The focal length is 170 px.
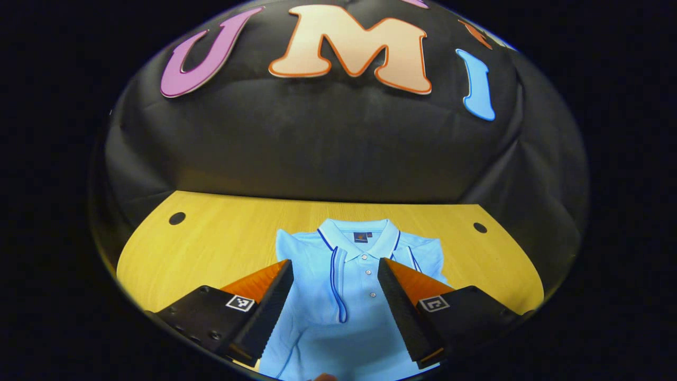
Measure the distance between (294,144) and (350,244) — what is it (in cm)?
24.3

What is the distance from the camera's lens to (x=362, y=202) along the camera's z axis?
43.5 centimetres

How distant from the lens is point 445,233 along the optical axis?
335mm

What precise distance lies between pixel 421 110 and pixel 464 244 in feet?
1.17

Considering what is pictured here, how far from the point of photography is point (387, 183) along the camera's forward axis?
0.40 metres

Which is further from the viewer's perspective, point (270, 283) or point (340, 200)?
point (340, 200)

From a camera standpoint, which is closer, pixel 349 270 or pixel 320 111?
pixel 349 270

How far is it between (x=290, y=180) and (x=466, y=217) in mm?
511

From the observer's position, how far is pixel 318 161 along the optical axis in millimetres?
351

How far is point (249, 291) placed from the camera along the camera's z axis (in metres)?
0.08

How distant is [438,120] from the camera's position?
0.996 ft

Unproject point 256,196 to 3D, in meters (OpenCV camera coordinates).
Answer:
(-0.209, 0.007, 0.395)

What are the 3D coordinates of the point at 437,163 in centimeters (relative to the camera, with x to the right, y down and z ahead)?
(25.3, -8.6, 37.4)

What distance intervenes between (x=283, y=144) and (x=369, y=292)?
0.34m

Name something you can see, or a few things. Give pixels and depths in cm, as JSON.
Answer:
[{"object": "light blue polo shirt", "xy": [364, 296], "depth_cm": 19.6}, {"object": "yellow wooden table", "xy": [221, 232], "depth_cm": 27.6}]

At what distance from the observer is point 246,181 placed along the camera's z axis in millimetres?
362

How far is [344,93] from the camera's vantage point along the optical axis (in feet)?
0.87

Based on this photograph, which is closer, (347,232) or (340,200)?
(347,232)
